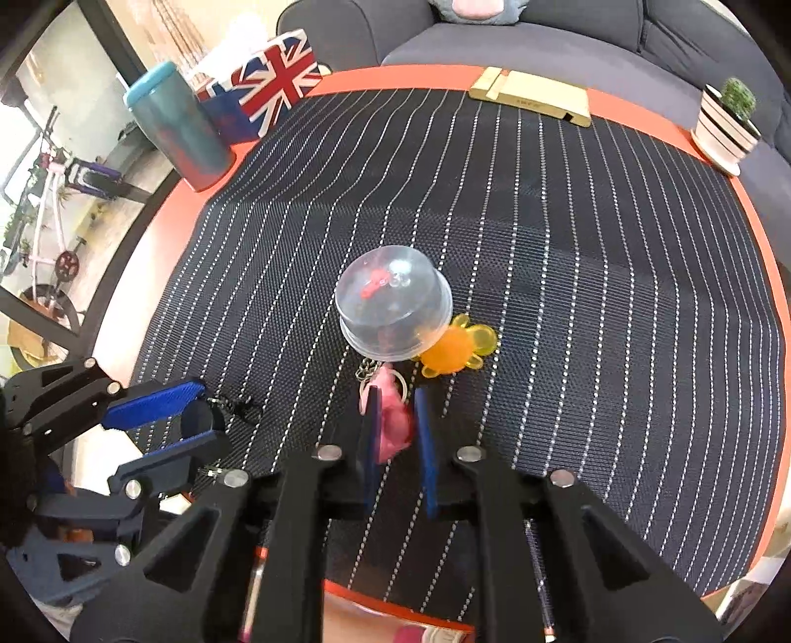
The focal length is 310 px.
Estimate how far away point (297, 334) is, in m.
0.175
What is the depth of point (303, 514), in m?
0.056
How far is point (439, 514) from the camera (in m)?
0.066
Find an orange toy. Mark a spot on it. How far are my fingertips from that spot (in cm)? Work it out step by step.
Where the fingertips would meet: pixel (397, 404), depth ≈ 12.9 cm
Orange toy: pixel (460, 346), depth ≈ 14.3 cm
Forward = object depth − fingertip depth = 14.3 − 12.9 = 1.4 cm
Right of the fingertips ≈ 3.0 cm
Down from the fingertips ≈ -2.4 cm
Straight-line distance = √(forward² + right² + down²) = √(1.4² + 3.0² + (-2.4)²) = 4.1 cm
